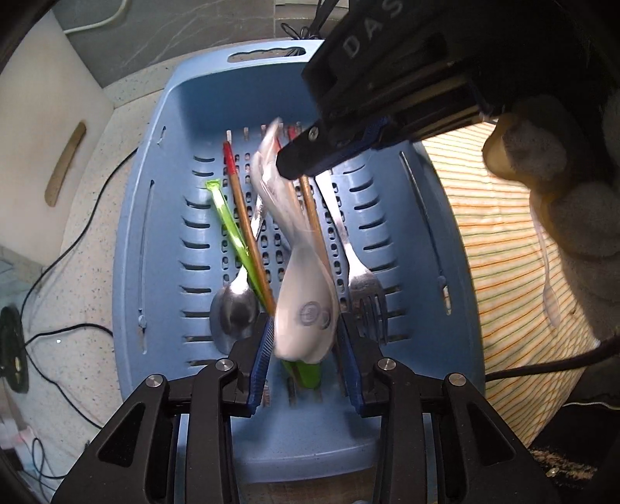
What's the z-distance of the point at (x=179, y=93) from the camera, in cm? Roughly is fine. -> 15 centimeters.
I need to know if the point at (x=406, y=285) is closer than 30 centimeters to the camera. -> Yes.
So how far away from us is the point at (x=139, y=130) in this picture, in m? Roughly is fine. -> 0.22 meters.
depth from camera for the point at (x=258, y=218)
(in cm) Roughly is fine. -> 18 centimeters.
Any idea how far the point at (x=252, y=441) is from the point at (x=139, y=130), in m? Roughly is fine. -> 0.35 meters.
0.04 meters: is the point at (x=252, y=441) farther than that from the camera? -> Yes.
